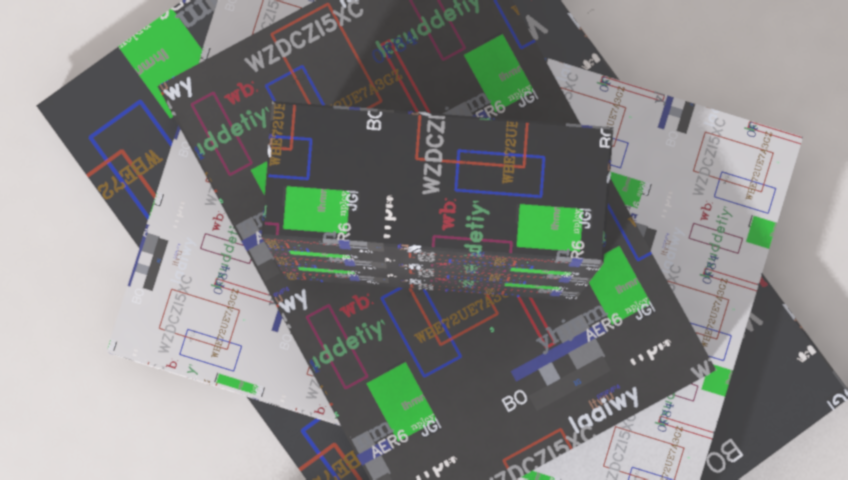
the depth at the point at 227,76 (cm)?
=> 104.3 centimeters
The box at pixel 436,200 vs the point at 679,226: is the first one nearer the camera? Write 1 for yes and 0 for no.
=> 1
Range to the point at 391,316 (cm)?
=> 103.6 centimeters
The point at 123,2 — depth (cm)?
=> 111.1 centimeters
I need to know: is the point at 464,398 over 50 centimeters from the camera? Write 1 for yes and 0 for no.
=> 1
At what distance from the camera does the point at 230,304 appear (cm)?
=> 106.4 centimeters
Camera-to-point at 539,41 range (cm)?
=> 109.5 centimeters
